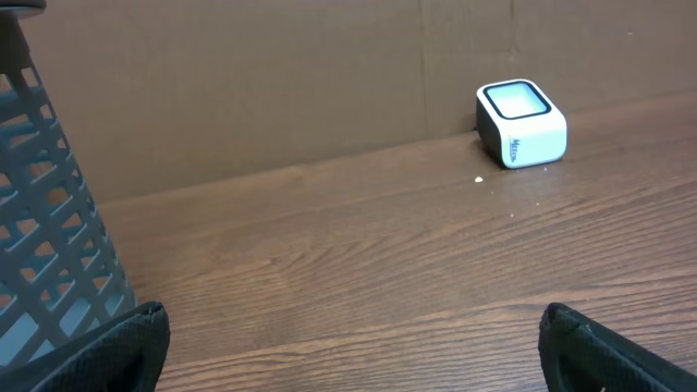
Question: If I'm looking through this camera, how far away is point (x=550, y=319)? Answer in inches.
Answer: 3.4 inches

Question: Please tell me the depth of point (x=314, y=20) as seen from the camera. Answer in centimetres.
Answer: 52.7 centimetres

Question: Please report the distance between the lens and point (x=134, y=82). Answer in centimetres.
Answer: 55.4 centimetres

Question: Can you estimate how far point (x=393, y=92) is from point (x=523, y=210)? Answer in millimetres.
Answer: 292 millimetres

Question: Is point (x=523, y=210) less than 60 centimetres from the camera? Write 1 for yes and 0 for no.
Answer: 1

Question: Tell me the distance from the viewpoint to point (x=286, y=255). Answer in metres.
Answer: 0.409 metres

